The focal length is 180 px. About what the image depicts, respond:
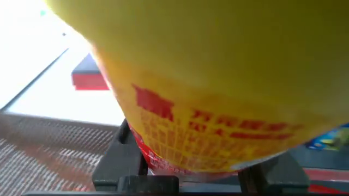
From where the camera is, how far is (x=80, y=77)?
1.409ft

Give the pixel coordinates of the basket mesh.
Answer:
[43, 158]

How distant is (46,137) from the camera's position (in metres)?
0.41
